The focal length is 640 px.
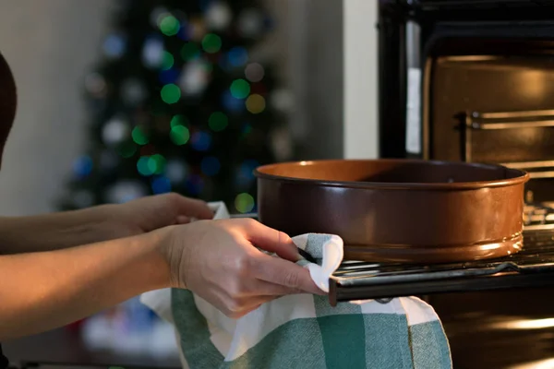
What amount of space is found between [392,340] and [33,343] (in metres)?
2.39

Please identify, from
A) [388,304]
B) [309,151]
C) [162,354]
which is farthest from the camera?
[309,151]

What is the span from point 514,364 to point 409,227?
8.7 inches

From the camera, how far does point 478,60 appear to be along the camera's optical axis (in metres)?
0.92

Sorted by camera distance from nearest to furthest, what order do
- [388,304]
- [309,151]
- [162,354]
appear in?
1. [388,304]
2. [162,354]
3. [309,151]

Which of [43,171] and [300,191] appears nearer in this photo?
[300,191]

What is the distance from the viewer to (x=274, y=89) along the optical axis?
2.84m

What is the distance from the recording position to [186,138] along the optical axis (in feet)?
8.98

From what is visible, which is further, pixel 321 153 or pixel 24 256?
pixel 321 153

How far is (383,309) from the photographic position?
603mm

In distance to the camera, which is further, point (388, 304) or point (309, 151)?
point (309, 151)

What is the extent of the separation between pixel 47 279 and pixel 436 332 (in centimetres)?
39

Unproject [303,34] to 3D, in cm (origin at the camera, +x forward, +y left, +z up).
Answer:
(353, -15, 83)

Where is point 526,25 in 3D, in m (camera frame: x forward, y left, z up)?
(0.86, -0.34, 0.22)

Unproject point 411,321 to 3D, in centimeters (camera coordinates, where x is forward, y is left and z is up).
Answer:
(60, -13, -13)

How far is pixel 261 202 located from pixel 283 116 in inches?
84.9

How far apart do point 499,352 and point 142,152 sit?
224cm

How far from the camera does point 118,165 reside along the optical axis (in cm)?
277

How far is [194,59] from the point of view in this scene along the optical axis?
9.05ft

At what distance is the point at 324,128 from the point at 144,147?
992 millimetres

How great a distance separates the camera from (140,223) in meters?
0.92

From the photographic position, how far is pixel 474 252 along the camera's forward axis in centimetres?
61

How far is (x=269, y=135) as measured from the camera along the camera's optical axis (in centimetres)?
279
